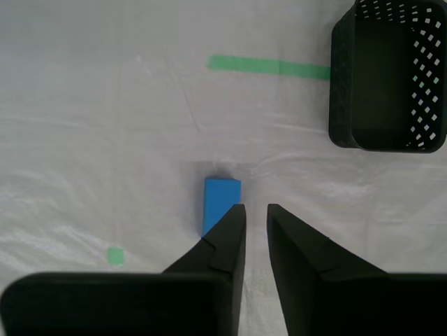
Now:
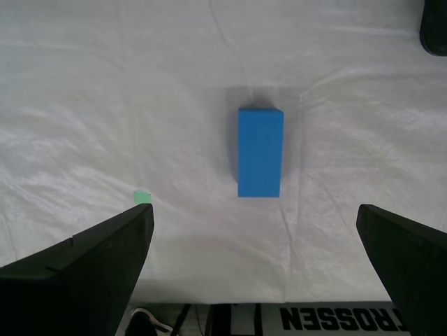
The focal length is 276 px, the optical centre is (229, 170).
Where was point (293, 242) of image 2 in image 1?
[249, 293]
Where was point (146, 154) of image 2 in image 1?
[124, 213]
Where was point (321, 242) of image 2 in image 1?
[272, 292]
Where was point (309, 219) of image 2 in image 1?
[261, 271]
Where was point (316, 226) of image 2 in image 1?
[267, 277]
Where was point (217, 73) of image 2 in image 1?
[190, 150]
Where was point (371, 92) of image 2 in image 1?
[301, 169]
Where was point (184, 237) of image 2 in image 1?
hidden
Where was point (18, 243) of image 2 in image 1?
out of view
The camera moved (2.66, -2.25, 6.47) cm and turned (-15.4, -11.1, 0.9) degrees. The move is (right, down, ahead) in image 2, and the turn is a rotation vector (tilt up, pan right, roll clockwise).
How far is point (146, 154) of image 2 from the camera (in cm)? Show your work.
Same point in image 1: (124, 213)
Lens distortion: small
Corrected for the turn = (124, 213) rotated by (15.4, 11.1, -0.9) degrees = (182, 139)
Shift in x = 182 - 146 = 36 px
Pixels from centre = 182 - 229 = -47 px
Depth = (focal length × move right - pixels from centre × move ahead) / shift = (276 × 2.66 - (-47) × 6.47) / 36 = (734.16 - (-304.09)) / 36 = 1038.25 / 36 = 28.8 cm
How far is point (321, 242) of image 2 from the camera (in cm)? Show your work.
Same point in image 1: (272, 292)
Lens distortion: small
Corrected for the turn = (272, 292) rotated by (15.4, 11.1, -0.9) degrees = (325, 213)
Shift in y = 213 - 242 = -29 px
Pixels from centre = 213 - 170 = 43 px
Depth = (focal length × move down - pixels from centre × move ahead) / shift = (276 × (-2.25) - 43 × 6.47) / (-29) = (-621 - 278.21) / (-29) = -899.21 / (-29) = 31.0 cm
